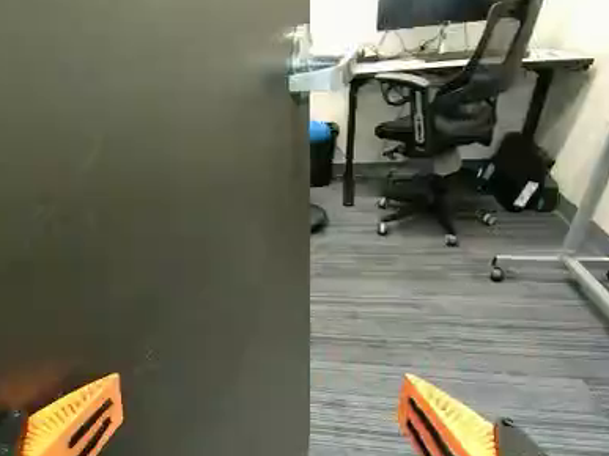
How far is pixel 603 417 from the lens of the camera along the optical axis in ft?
3.81

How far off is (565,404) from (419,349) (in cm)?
45.3

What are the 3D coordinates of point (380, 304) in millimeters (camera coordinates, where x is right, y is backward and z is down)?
(327, -1671, 336)

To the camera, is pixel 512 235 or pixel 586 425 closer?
pixel 586 425

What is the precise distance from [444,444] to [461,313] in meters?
1.61

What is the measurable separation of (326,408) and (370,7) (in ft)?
8.14

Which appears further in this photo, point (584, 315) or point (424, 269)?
point (424, 269)

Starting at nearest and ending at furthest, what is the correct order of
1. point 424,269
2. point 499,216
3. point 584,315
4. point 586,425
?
1. point 586,425
2. point 584,315
3. point 424,269
4. point 499,216

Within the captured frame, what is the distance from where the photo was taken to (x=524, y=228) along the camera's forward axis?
7.492ft

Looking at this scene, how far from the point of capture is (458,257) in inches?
79.56

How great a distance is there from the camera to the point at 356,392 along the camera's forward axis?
1.23 metres

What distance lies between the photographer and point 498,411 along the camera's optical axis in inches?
46.40

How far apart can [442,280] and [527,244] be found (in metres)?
0.60

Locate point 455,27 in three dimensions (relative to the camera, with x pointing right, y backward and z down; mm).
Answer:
(867, -2623, -1155)

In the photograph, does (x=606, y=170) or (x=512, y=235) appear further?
(x=512, y=235)

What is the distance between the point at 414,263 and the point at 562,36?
5.692ft

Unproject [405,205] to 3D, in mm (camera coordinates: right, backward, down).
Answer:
(626, -2573, -129)

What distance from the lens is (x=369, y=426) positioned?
43.66 inches

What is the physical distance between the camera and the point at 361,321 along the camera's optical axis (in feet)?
5.16

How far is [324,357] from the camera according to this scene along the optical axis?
137.8cm

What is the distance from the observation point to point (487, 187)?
2.81 m

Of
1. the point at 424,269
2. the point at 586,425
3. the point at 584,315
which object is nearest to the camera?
the point at 586,425

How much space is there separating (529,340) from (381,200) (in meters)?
1.33
